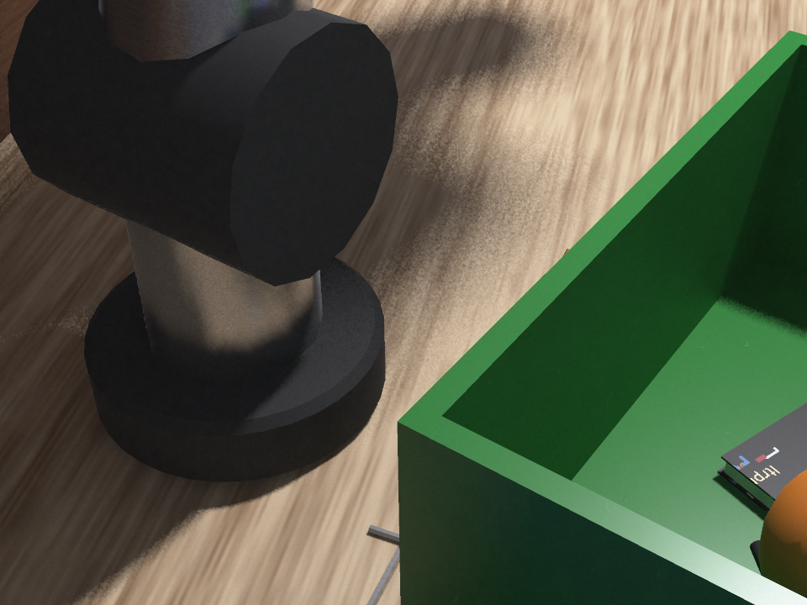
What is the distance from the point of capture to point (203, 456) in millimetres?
485

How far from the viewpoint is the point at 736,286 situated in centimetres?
58.9

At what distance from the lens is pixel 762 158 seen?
0.551 meters

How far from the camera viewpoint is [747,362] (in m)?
0.548

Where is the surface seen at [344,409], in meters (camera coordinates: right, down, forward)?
(-0.024, 0.044, 0.499)

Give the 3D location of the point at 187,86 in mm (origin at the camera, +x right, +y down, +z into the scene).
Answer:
(-72, -72, 402)

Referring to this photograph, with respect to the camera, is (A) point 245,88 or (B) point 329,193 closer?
(A) point 245,88

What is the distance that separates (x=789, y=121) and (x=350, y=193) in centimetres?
22.4

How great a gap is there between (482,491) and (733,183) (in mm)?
239

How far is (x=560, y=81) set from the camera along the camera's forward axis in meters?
0.749

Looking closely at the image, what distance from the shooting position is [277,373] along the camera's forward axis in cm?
49.9

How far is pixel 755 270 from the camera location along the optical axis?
0.599 m

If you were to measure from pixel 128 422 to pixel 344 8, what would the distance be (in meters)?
0.425

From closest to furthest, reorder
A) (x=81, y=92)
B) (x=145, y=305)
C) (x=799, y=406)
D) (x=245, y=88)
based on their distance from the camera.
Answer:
1. (x=245, y=88)
2. (x=81, y=92)
3. (x=145, y=305)
4. (x=799, y=406)

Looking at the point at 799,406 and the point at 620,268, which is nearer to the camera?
the point at 620,268

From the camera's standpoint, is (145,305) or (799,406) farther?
(799,406)

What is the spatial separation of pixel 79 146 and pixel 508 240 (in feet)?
0.847

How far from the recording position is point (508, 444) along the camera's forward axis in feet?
1.367

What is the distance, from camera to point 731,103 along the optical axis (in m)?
0.496

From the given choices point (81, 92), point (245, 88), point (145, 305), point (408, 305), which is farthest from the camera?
point (408, 305)

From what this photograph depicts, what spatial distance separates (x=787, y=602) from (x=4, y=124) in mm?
544

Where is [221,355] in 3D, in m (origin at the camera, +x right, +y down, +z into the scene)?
(-0.073, 0.021, 0.486)

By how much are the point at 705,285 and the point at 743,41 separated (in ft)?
0.969
